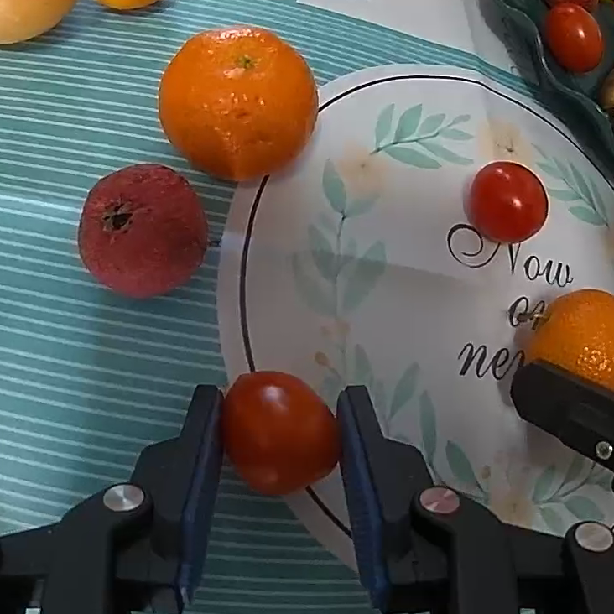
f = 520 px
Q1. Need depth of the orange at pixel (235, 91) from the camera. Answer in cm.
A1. 12.7

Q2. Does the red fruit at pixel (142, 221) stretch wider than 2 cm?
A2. Yes.

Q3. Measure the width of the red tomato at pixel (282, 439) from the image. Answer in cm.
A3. 2.5

